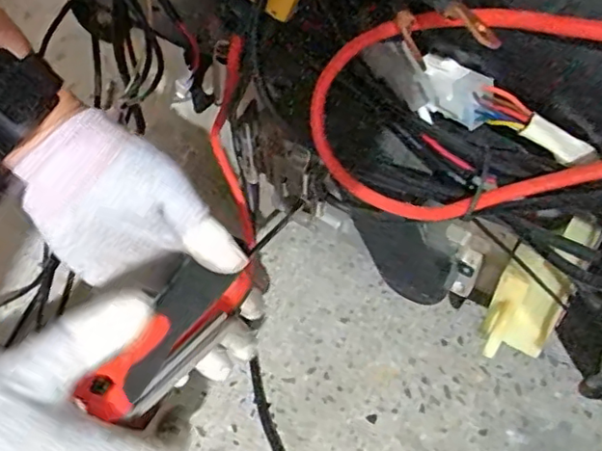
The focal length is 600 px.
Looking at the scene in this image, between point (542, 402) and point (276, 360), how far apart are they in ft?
0.531

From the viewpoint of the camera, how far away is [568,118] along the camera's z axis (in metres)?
0.214

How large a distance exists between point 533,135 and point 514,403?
0.665 ft

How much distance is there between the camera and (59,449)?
0.769 ft

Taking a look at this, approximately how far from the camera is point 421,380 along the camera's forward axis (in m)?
0.367

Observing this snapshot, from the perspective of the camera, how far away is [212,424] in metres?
0.351

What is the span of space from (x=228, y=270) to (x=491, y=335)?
0.463 feet

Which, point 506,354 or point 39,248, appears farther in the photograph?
point 39,248

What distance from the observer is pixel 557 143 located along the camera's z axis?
0.217 metres

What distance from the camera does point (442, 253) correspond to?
0.319 metres

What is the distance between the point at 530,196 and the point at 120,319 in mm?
175

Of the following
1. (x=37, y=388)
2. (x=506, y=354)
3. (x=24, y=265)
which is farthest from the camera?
(x=24, y=265)

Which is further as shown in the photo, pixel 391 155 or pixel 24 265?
pixel 24 265

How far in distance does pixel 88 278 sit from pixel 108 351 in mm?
78

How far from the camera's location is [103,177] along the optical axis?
12.01 inches

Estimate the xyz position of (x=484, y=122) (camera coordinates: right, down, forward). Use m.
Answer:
(0.071, -0.040, 0.233)

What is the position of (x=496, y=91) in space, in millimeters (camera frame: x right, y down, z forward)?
(73, -51, 226)

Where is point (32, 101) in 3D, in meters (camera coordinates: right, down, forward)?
(-0.133, -0.061, 0.299)

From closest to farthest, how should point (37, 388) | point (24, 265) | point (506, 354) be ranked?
point (37, 388) < point (506, 354) < point (24, 265)

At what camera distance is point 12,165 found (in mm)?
300

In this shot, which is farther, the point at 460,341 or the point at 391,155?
the point at 460,341

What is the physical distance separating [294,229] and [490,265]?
0.147 metres

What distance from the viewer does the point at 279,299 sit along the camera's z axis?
400mm
